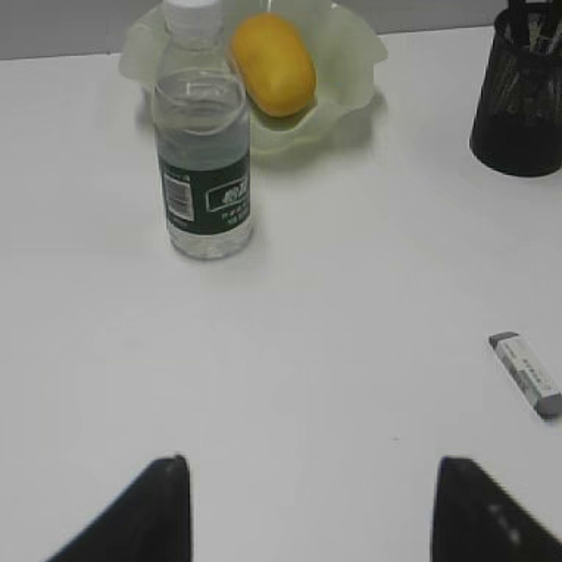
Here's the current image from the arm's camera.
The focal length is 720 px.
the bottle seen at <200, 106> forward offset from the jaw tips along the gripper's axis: 32.4 cm
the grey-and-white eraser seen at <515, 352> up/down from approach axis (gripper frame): 10.2 cm down
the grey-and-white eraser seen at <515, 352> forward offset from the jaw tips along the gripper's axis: 29.7 cm
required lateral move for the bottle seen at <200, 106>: Left
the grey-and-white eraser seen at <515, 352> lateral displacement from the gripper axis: 12.8 cm to the right
